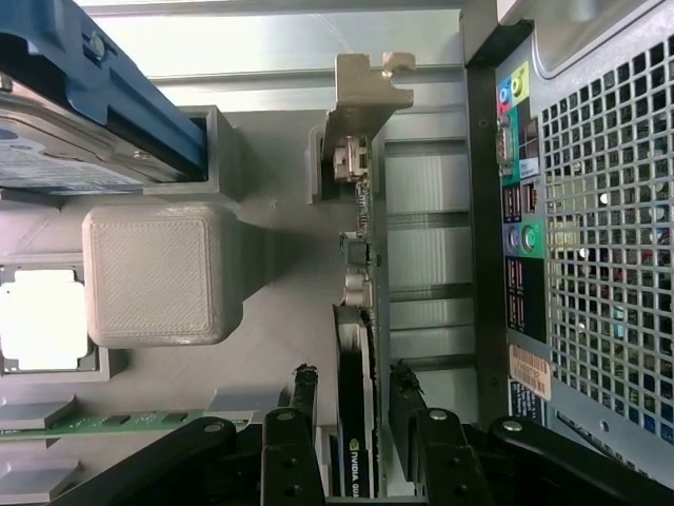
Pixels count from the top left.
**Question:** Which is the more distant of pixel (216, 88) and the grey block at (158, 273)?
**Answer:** pixel (216, 88)

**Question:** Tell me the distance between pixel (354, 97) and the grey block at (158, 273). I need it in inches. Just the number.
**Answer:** 2.4

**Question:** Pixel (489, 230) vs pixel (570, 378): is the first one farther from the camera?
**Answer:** yes

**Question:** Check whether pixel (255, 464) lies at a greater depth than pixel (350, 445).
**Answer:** no

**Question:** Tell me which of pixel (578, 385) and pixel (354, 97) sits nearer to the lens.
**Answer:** pixel (354, 97)

